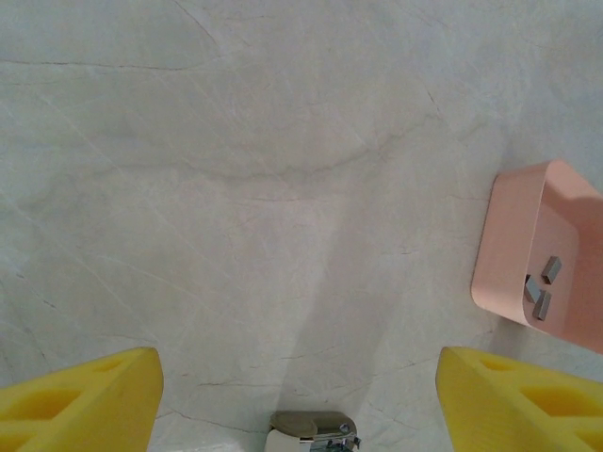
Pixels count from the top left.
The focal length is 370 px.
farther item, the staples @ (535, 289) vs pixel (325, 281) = The staples @ (535, 289).
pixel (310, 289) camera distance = 217 mm.
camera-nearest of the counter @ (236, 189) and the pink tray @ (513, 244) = The counter.
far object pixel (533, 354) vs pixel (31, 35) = Pixel (533, 354).
